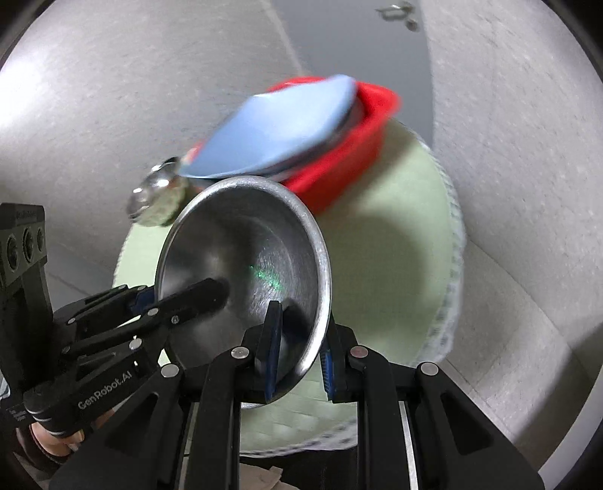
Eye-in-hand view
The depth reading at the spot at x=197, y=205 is 0.133 m.
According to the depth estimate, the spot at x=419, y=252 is 0.170 m from the camera.
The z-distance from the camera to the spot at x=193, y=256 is 0.151 m.
